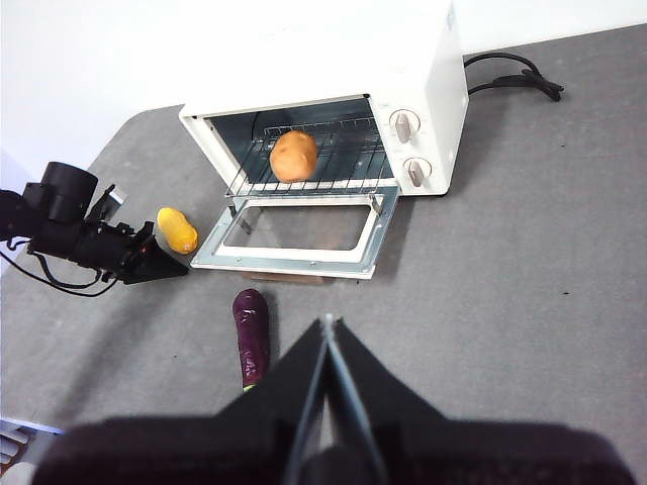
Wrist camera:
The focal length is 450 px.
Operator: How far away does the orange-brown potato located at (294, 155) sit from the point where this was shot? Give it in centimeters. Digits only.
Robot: 63.4
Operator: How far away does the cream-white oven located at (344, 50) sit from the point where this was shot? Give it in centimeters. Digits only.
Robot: 59.9
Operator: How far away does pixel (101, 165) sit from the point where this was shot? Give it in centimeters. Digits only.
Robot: 107.2
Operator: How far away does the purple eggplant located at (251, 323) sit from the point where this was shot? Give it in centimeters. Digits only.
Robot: 58.7
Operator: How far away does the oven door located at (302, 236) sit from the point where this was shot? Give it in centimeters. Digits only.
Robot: 70.6
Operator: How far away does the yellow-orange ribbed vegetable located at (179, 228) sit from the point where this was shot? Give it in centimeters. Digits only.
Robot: 76.0
